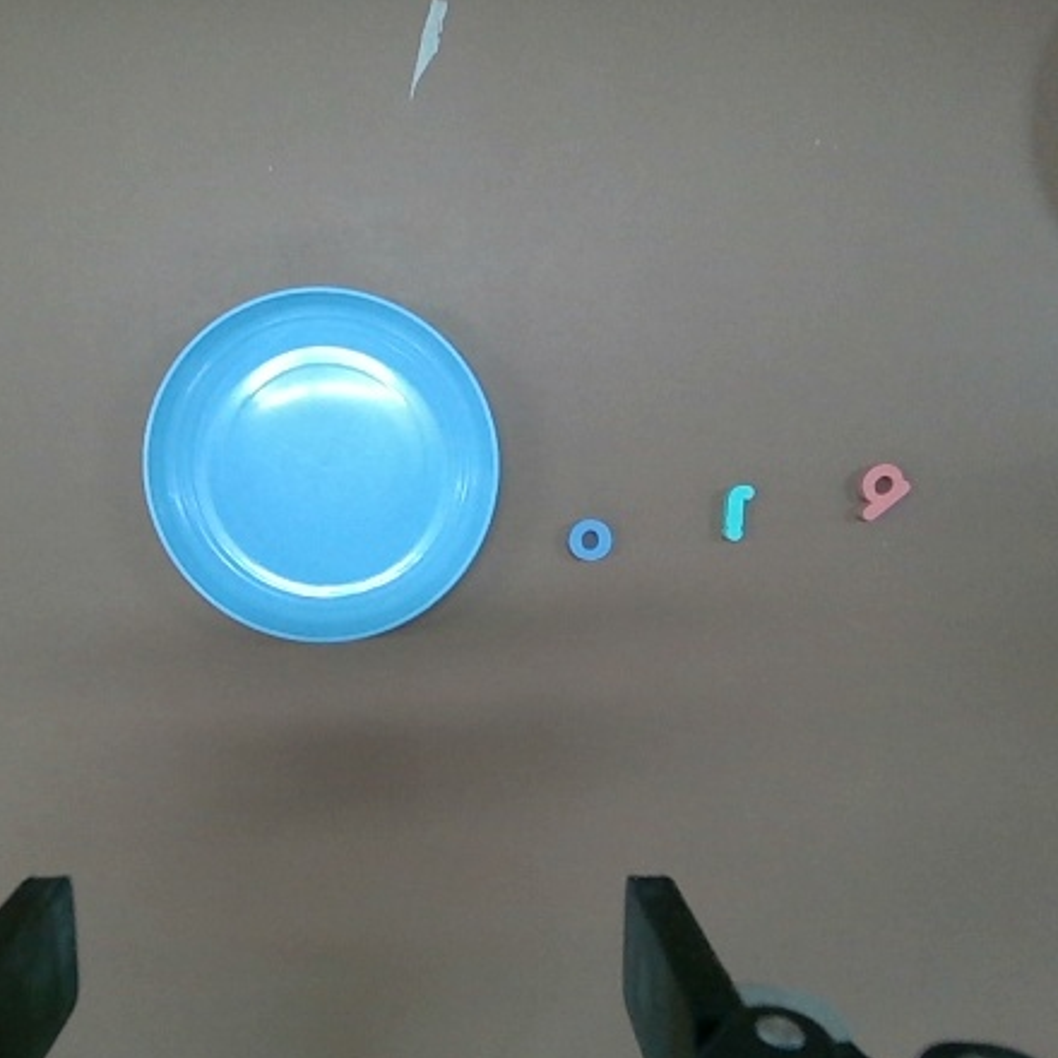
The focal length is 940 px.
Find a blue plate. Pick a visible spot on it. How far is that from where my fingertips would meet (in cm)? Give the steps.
Where the fingertips would meet: at (352, 896), depth ~ 16.4 cm
Blue plate: at (321, 462), depth ~ 53.7 cm
Forward = object depth - fingertip depth = 53.7 - 16.4 = 37.3 cm
Right of the fingertips ~ -4.2 cm
Down from the fingertips ~ -10.9 cm
Straight-line distance = sqrt(forward**2 + right**2 + down**2) = sqrt(37.3**2 + (-4.2)**2 + (-10.9)**2) = 39.1 cm
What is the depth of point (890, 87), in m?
0.516
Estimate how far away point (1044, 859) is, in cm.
57.7
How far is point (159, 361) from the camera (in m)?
0.532
